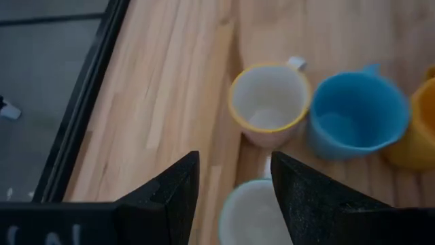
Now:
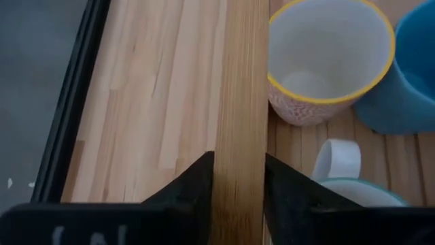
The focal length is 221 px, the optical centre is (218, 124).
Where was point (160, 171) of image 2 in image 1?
[147, 150]
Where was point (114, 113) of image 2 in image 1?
[116, 111]
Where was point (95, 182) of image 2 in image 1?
[99, 159]
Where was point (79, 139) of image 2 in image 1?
[88, 130]
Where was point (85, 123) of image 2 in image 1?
[94, 118]
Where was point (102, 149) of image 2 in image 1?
[105, 136]
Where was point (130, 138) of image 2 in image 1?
[126, 128]
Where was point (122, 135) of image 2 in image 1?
[120, 126]
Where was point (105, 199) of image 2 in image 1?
[105, 171]
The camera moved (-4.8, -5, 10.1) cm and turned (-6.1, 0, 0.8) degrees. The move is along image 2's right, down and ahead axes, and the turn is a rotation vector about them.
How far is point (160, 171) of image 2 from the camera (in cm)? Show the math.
Match in image 1: (147, 150)
Lens distortion: small
Without the rotation = (147, 150) rotated by (6.1, 0, -0.8) degrees = (148, 127)
Disparity in y = 127 - 171 = -44 px
Pixels from centre = 127 - 124 = 3 px
Depth = (focal length × move down - pixels from centre × move ahead) / disparity = (221 × (-5) - 3 × 10.1) / (-44) = (-1105 - 30.3) / (-44) = -1135.3 / (-44) = 25.8 cm
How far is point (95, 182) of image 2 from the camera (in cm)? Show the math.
Match in image 1: (99, 159)
Lens distortion: small
Without the rotation = (99, 159) rotated by (6.1, 0, -0.8) degrees = (101, 137)
Disparity in y = 137 - 182 = -45 px
Pixels from centre = 137 - 124 = 13 px
Depth = (focal length × move down - pixels from centre × move ahead) / disparity = (221 × (-5) - 13 × 10.1) / (-45) = (-1105 - 131.3) / (-45) = -1236.3 / (-45) = 27.5 cm
